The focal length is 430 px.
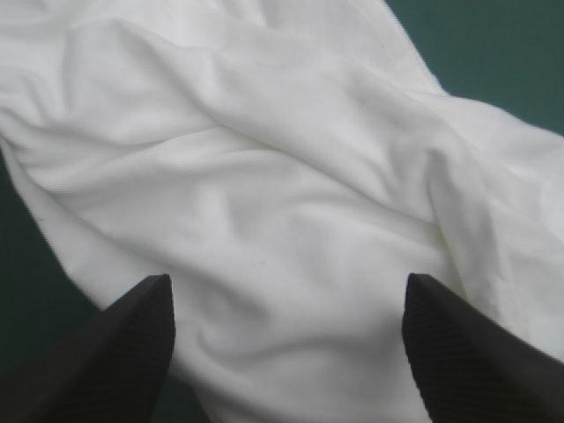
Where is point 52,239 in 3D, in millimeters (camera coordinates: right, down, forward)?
(-92, 19, 177)

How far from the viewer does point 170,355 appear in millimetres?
119

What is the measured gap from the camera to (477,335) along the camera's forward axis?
86mm

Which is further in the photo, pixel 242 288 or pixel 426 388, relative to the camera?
pixel 242 288

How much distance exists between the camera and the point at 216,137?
0.602 feet

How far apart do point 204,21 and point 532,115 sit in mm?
150

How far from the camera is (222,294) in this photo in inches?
6.86

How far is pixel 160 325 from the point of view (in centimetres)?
11.0

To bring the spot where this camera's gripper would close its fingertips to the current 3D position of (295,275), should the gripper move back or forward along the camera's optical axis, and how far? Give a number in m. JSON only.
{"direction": "forward", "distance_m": 0.053}

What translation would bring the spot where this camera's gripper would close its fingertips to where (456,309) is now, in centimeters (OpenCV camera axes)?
(3.7, -0.6, -2.6)

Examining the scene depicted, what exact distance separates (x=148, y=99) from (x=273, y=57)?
0.057 m

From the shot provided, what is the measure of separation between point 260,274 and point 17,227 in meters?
0.102

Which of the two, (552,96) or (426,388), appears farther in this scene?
(552,96)

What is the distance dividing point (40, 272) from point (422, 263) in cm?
15.5

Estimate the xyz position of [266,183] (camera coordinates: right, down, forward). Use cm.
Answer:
(-0.6, -0.3, 18.0)

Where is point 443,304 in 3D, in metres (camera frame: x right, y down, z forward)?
(0.037, 0.026, 0.099)

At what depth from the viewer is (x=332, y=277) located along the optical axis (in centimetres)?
17.4

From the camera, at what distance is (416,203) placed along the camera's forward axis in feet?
0.581

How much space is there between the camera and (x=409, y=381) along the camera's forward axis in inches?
6.71

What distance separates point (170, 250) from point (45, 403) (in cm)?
10.9

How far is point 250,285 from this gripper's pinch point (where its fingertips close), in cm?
5.0

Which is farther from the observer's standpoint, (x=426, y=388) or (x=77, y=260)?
(x=77, y=260)

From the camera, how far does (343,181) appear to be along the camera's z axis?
0.609 ft

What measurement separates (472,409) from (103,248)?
0.147 meters

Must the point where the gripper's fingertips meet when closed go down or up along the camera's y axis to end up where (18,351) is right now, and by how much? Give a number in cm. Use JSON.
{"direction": "down", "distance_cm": 3.2}
